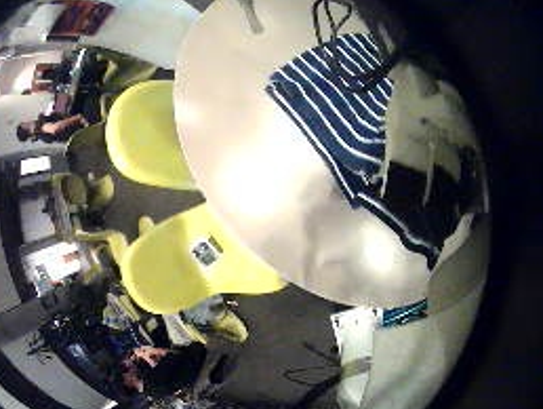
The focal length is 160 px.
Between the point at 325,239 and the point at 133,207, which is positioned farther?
the point at 133,207

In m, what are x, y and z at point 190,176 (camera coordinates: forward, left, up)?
(0.478, 0.262, 0.103)

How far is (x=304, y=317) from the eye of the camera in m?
1.163

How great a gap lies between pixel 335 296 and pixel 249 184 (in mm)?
285

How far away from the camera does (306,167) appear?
282 millimetres

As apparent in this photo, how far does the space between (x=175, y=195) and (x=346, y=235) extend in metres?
1.423

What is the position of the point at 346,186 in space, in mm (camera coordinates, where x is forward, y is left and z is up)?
(260, -121, 30)

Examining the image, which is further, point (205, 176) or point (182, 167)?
point (182, 167)

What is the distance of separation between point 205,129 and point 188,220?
55.9cm

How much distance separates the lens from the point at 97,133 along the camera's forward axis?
2.679ft

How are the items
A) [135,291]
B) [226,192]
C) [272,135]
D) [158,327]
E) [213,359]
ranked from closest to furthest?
[272,135], [226,192], [135,291], [213,359], [158,327]

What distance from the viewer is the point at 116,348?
55.6 cm

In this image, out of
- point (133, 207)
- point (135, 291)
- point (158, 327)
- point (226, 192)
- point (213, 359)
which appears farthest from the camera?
point (133, 207)

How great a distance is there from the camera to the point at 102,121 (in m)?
0.780

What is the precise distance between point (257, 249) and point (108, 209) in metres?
2.936

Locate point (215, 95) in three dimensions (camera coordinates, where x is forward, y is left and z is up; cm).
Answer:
(29.2, 9.9, 23.8)

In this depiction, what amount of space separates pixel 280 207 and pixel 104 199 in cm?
269.0

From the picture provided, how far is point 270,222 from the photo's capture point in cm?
31.0

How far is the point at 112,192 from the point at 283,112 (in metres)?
2.649

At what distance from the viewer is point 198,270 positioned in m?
0.752

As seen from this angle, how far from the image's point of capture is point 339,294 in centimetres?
29.7

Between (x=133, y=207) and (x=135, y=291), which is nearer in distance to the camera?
(x=135, y=291)

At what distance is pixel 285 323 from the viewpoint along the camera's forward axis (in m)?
1.203
